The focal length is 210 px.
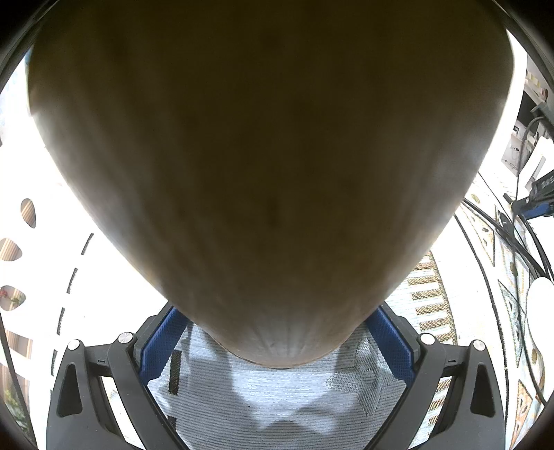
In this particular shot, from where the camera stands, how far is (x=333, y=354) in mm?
94

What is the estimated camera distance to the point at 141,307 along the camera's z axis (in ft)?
0.366

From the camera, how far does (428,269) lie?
11.7 cm

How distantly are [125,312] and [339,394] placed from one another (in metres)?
0.136

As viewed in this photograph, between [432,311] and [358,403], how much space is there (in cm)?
7.2

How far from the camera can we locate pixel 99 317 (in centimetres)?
10.3

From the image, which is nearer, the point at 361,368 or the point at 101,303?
the point at 361,368

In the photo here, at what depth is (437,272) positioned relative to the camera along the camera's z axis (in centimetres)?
11.5

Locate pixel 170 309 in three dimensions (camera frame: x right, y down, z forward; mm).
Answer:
(-48, 36, 87)

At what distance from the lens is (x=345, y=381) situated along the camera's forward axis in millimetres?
83

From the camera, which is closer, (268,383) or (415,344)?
(415,344)

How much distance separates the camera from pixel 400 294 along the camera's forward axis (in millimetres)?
110

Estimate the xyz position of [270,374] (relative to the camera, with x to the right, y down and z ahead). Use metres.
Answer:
(-0.001, 0.071, 0.089)

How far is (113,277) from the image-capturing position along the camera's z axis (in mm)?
125

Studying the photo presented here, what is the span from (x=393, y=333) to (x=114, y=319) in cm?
16.1

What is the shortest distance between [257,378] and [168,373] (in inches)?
1.97

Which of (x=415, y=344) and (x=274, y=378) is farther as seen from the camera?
(x=274, y=378)

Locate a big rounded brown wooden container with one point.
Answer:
(270, 166)
